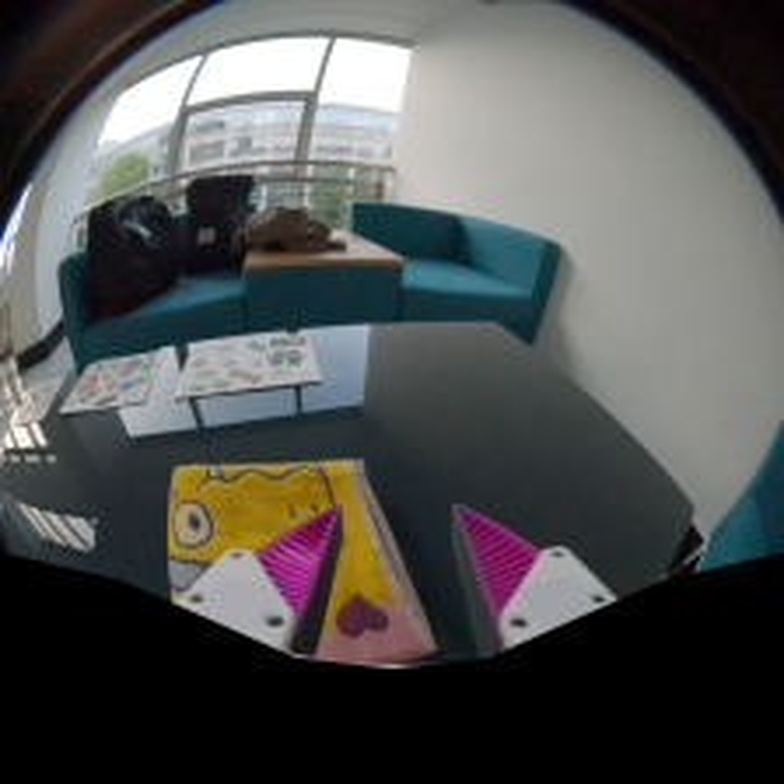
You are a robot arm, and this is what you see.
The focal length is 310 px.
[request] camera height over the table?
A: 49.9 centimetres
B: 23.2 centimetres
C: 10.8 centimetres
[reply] B
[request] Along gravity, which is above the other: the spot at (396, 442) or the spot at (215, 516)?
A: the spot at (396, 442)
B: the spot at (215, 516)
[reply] B
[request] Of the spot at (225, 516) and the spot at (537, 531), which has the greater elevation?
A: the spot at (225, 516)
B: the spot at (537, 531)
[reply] A
